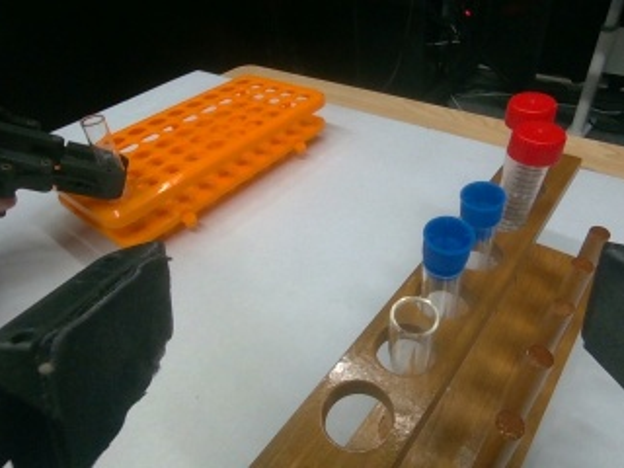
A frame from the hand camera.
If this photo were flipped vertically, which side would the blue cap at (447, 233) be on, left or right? right
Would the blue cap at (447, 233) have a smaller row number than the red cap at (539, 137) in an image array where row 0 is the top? no
